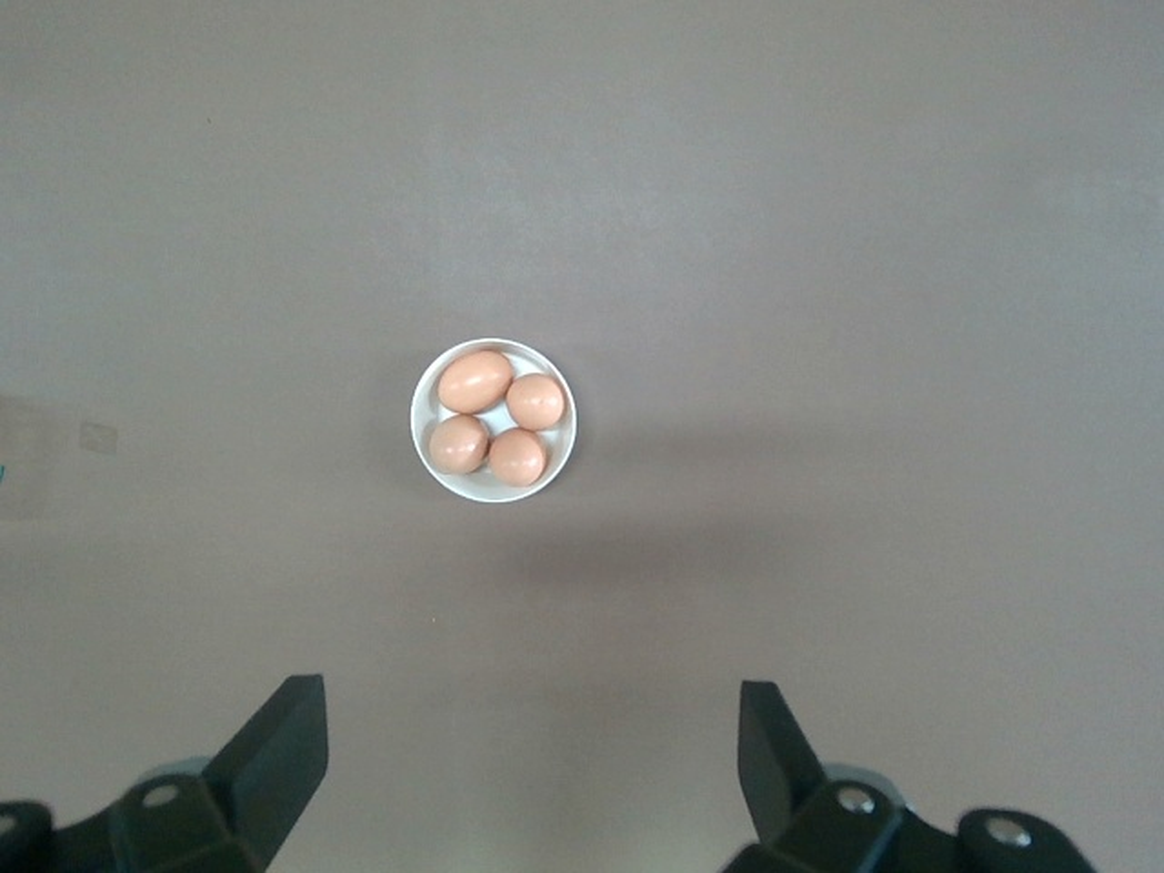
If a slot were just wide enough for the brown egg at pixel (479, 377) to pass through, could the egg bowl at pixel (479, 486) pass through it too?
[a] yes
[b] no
b
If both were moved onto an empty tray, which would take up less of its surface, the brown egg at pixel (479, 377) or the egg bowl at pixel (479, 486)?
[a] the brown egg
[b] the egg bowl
a
